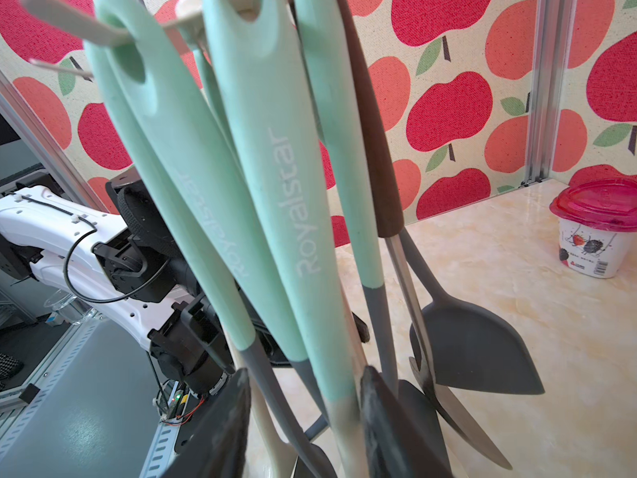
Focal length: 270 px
Seen from the camera, of pixel <183, 348> and pixel <322, 37> the further one is pixel <183, 348>.
The picture puts pixel <114, 399> at a depth of 50.6 cm.
From pixel <114, 399> to pixel <256, 400> it is 55.6 cm.
For pixel <262, 253> versus pixel <256, 400>, the deeper object is pixel <256, 400>.
The real-world distance between pixel <183, 348> and pixel <262, 253> is approximately 38.7 cm.
